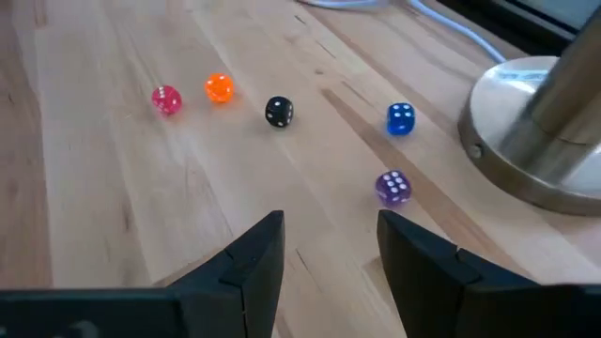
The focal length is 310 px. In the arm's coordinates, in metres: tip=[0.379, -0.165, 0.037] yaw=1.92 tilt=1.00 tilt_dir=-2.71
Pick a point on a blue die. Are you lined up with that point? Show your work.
Blue die: pixel (400, 118)
Where the gripper would land if lowered vertically: (340, 265)
Error right in the picture ≈ 0.040 m
Error up in the picture ≈ 0.079 m
Picture right, in the arm's axes = (cos(yaw), sin(yaw)) = (cos(1.92), sin(1.92)) = (-0.342, 0.940)
Picture up, in the arm's axes = (-sin(yaw), cos(yaw)) = (-0.940, -0.342)
Move = error right · picture right + error up · picture up = 0.040 · (-0.342, 0.940) + 0.079 · (-0.940, -0.342) = (-0.088, 0.011) m
Target = tip + move = (0.379, -0.165) + (-0.088, 0.011) = (0.291, -0.154) m
Length of the move = √((-0.088)² + 0.011²) = 0.089 m
Lined up (within 0.02 m)? 0.089 ≥ 0.02, so no
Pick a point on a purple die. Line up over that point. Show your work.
Purple die: pixel (392, 188)
Where the gripper would land if lowered vertically: (340, 265)
Error right in the picture ≈ 0.028 m
Error up in the picture ≈ 0.032 m
Picture right, in the arm's axes = (cos(yaw), sin(yaw)) = (cos(1.92), sin(1.92)) = (-0.342, 0.940)
Picture up, in the arm's axes = (-sin(yaw), cos(yaw)) = (-0.940, -0.342)
Move = error right · picture right + error up · picture up = 0.028 · (-0.342, 0.940) + 0.032 · (-0.940, -0.342) = (-0.040, 0.015) m
Target = tip + move = (0.379, -0.165) + (-0.040, 0.015) = (0.339, -0.150) m
Length of the move = √((-0.040)² + 0.015²) = 0.043 m
Lined up already (within 0.02 m)? 0.043 ≥ 0.02, so no
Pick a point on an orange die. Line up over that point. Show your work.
Orange die: pixel (219, 88)
Where the gripper would land if lowered vertically: (340, 265)
Error right in the picture ≈ -0.075 m
Error up in the picture ≈ 0.116 m
Picture right, in the arm's axes = (cos(yaw), sin(yaw)) = (cos(1.92), sin(1.92)) = (-0.342, 0.940)
Picture up, in the arm's axes = (-sin(yaw), cos(yaw)) = (-0.940, -0.342)
Move = error right · picture right + error up · picture up = -0.075 · (-0.342, 0.940) + 0.116 · (-0.940, -0.342) = (-0.083, -0.110) m
Target = tip + move = (0.379, -0.165) + (-0.083, -0.110) = (0.296, -0.275) m
Length of the move = √((-0.083)² + (-0.110)²) = 0.138 m
Lined up already (within 0.02 m)? 0.138 ≥ 0.02, so no
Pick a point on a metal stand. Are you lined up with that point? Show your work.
Metal stand: pixel (535, 131)
Where the gripper would land if lowered vertically: (340, 265)
Error right in the picture ≈ 0.105 m
Error up in the picture ≈ 0.058 m
Picture right, in the arm's axes = (cos(yaw), sin(yaw)) = (cos(1.92), sin(1.92)) = (-0.342, 0.940)
Picture up, in the arm's axes = (-sin(yaw), cos(yaw)) = (-0.940, -0.342)
Move = error right · picture right + error up · picture up = 0.105 · (-0.342, 0.940) + 0.058 · (-0.940, -0.342) = (-0.090, 0.079) m
Target = tip + move = (0.379, -0.165) + (-0.090, 0.079) = (0.289, -0.086) m
Length of the move = √((-0.090)² + 0.079²) = 0.120 m
Lined up (within 0.02 m)? 0.120 ≥ 0.02, so no
